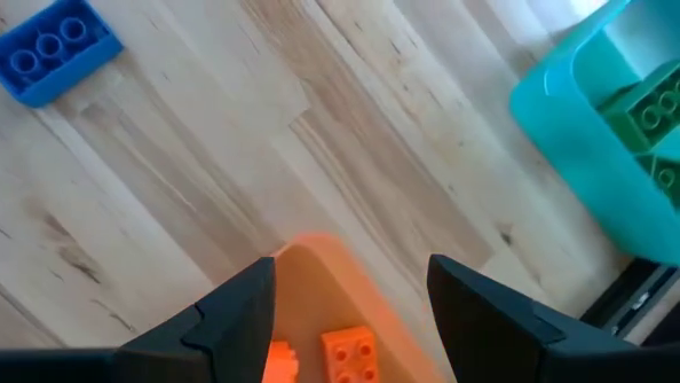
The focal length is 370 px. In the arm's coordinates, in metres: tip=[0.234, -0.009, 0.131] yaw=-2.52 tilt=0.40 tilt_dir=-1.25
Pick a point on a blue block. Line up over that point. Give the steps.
Blue block: at (42, 56)
Spot straight below the gripper: (310, 238)
Gap right in the picture ≈ -0.156 m
Gap up in the picture ≈ 0.104 m
Picture right, in the arm's axes = (cos(yaw), sin(yaw)) = (cos(-2.52), sin(-2.52)) = (-0.813, -0.582)
Picture up, in the arm's axes = (-sin(yaw), cos(yaw)) = (0.582, -0.813)
Move = gap right × picture right + gap up × picture up = -0.156 × (-0.813, -0.582) + 0.104 × (0.582, -0.813) = (0.187, 0.006) m
New position = tip + move = (0.234, -0.009) + (0.187, 0.006) = (0.421, -0.003) m
Distance to move = √(0.187² + 0.006²) = 0.187 m
Lined up to begin with (within 0.02 m)? 0.187 ≥ 0.02, so no
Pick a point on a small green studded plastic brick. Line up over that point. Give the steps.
Small green studded plastic brick: at (640, 112)
Spot straight below the gripper: (310, 238)
Gap right in the picture ≈ 0.210 m
Gap up in the picture ≈ 0.082 m
Picture right, in the arm's axes = (cos(yaw), sin(yaw)) = (cos(-2.52), sin(-2.52)) = (-0.813, -0.582)
Picture up, in the arm's axes = (-sin(yaw), cos(yaw)) = (0.582, -0.813)
Move = gap right × picture right + gap up × picture up = 0.210 × (-0.813, -0.582) + 0.082 × (0.582, -0.813) = (-0.123, -0.189) m
New position = tip + move = (0.234, -0.009) + (-0.123, -0.189) = (0.111, -0.198) m
Distance to move = √((-0.123)² + (-0.189)²) = 0.225 m
Lined up to begin with (within 0.02 m)? 0.225 ≥ 0.02, so no
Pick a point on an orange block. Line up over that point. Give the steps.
Orange block: at (353, 373)
Spot straight below the gripper: (310, 238)
Gap right in the picture ≈ 0.026 m
Gap up in the picture ≈ -0.086 m
Picture right, in the arm's axes = (cos(yaw), sin(yaw)) = (cos(-2.52), sin(-2.52)) = (-0.813, -0.582)
Picture up, in the arm's axes = (-sin(yaw), cos(yaw)) = (0.582, -0.813)
Move = gap right × picture right + gap up × picture up = 0.026 × (-0.813, -0.582) + (-0.086) × (0.582, -0.813) = (-0.071, 0.055) m
New position = tip + move = (0.234, -0.009) + (-0.071, 0.055) = (0.163, 0.046) m
Distance to move = √((-0.071)² + 0.055²) = 0.090 m
Lined up to begin with (within 0.02 m)? 0.090 ≥ 0.02, so no
